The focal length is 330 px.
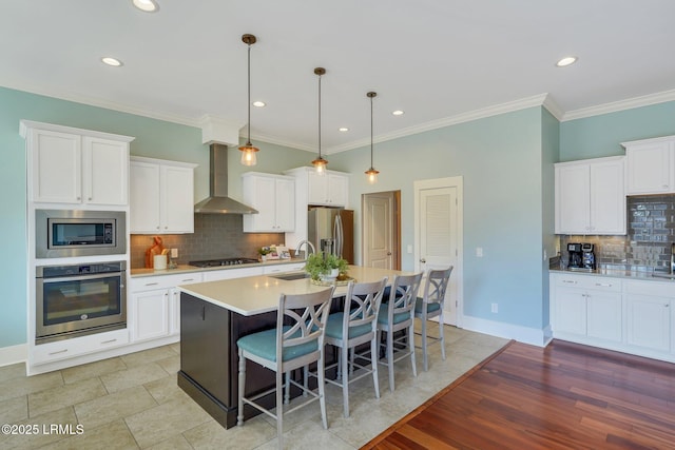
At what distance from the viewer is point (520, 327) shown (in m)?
4.18

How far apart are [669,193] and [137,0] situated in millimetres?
5402

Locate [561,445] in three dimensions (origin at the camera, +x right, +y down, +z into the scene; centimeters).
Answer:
(150, 148, 223)

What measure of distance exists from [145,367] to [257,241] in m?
2.54

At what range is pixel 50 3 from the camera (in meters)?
2.34

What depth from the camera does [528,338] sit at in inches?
162

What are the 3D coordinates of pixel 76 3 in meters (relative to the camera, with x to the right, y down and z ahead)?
(-1.84, -1.56, 2.34)

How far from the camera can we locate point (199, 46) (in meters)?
2.87

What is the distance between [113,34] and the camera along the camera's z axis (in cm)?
268

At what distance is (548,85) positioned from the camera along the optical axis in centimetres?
368

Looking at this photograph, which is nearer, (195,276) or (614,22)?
(614,22)

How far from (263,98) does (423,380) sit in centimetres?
359

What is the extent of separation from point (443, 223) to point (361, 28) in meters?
3.07

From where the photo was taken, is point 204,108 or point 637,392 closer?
point 637,392

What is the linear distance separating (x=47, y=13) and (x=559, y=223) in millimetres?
5658

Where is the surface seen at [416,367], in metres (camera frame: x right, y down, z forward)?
(0.79, 1.43, 3.36)

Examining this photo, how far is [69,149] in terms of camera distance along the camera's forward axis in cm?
338

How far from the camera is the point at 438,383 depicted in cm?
311

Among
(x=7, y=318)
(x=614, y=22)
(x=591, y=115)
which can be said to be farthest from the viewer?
(x=591, y=115)

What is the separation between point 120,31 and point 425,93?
3.01 m

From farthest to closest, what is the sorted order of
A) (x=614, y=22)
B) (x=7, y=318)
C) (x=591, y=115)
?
(x=591, y=115) → (x=7, y=318) → (x=614, y=22)

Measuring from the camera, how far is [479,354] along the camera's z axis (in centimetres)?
378

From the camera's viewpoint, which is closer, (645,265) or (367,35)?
(367,35)
